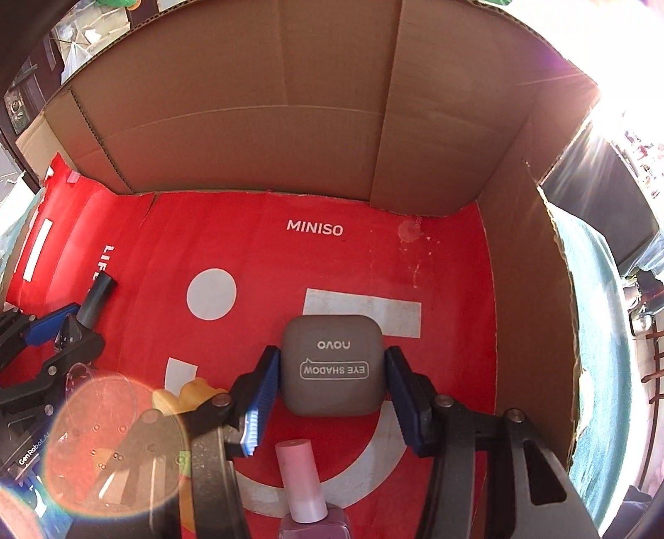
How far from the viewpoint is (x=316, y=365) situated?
0.105 m

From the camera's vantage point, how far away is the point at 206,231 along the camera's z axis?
152 millimetres

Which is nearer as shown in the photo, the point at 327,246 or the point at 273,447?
the point at 273,447

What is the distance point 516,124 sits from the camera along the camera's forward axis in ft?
0.255

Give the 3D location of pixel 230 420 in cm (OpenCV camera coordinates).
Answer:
(-3.3, 4.2, 6.8)

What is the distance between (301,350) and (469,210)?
0.128 metres

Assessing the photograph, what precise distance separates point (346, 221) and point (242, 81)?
10.4cm

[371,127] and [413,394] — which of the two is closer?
[413,394]

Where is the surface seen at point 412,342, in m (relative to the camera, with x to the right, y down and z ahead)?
(0.043, 0.029, 0.131)

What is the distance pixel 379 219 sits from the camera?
157mm

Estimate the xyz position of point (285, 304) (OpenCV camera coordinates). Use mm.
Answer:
(-26, 9, 137)

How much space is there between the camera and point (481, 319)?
0.375ft

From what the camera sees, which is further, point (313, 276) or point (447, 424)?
point (313, 276)

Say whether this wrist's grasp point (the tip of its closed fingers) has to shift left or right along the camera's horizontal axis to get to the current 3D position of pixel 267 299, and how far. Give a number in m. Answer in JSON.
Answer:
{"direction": "left", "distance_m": 0.037}

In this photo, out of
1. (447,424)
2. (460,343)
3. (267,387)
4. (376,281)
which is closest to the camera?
(447,424)

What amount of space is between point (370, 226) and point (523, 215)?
0.092 m

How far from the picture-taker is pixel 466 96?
76mm

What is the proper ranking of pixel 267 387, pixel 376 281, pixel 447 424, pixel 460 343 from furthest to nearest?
pixel 376 281 → pixel 460 343 → pixel 267 387 → pixel 447 424

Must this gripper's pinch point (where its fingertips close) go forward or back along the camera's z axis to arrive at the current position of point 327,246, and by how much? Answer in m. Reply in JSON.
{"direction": "forward", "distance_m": 0.021}

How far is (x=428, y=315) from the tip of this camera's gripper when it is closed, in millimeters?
57

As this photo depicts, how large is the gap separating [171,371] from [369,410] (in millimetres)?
107

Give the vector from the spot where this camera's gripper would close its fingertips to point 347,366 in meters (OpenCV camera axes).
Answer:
(0.005, -0.003, -0.025)

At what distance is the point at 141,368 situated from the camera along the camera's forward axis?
0.115 metres

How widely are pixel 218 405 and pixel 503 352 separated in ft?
0.391

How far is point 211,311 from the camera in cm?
13.2

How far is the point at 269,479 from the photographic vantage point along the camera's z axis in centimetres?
9.9

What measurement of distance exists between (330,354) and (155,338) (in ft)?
0.347
